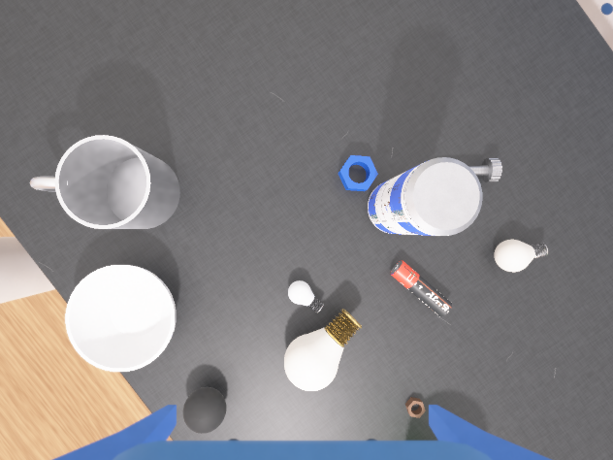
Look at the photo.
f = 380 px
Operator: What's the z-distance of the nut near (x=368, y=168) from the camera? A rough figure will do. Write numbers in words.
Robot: thirty-seven centimetres
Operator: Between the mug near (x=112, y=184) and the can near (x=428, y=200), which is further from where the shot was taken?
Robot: the mug
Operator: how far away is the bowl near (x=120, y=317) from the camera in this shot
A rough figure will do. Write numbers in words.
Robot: thirty-seven centimetres
